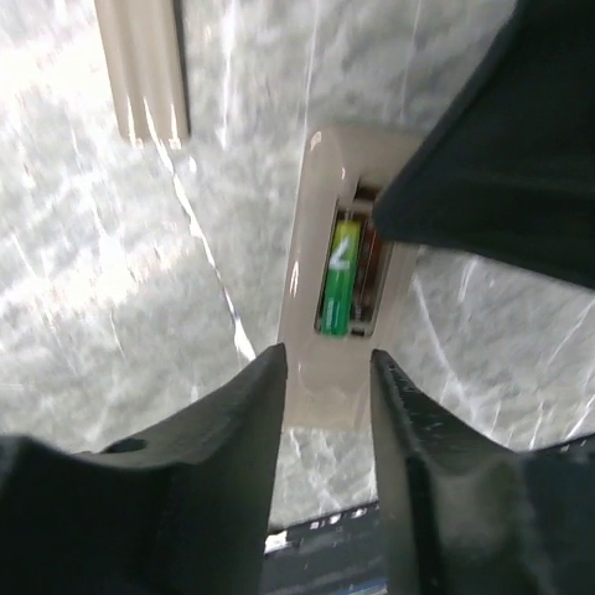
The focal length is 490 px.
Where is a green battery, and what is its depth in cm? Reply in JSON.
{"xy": [342, 263], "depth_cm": 18.0}
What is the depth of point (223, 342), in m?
0.214
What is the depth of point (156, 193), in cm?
18.4
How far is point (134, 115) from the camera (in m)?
0.168
